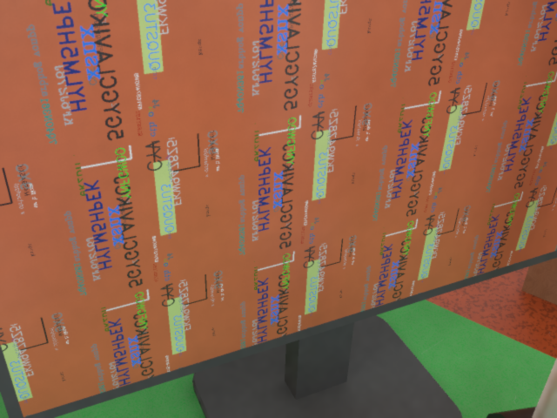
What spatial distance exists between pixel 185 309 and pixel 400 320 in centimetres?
31.8

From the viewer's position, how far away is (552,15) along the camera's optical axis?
45.1 cm

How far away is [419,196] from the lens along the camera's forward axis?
49.3 centimetres

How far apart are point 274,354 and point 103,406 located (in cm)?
17.1

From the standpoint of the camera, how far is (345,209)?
46.6cm

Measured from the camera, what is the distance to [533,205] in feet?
1.845

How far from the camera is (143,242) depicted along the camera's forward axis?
405 mm

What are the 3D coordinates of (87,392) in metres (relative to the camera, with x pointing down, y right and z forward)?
(0.134, -0.139, 0.453)

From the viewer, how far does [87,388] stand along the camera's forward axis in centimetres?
45.2

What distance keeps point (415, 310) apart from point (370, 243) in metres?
0.238

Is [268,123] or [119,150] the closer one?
[119,150]

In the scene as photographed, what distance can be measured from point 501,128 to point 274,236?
0.664 feet

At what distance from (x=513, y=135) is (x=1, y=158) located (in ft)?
1.243

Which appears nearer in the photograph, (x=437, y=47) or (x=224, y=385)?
(x=437, y=47)

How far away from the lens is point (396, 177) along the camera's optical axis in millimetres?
471

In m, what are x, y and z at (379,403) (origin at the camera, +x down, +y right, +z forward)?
(0.182, 0.095, 0.582)

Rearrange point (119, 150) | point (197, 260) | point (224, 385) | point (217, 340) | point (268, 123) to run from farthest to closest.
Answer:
point (224, 385), point (217, 340), point (197, 260), point (268, 123), point (119, 150)

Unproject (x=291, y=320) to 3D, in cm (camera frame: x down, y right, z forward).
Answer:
(9.1, 1.1, 50.7)

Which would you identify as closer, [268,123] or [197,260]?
[268,123]

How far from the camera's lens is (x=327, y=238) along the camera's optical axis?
18.67 inches

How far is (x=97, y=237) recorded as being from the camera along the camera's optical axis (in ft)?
1.273

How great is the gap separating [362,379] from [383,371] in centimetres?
2.4

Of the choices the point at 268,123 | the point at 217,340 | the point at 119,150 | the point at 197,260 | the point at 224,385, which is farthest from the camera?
the point at 224,385
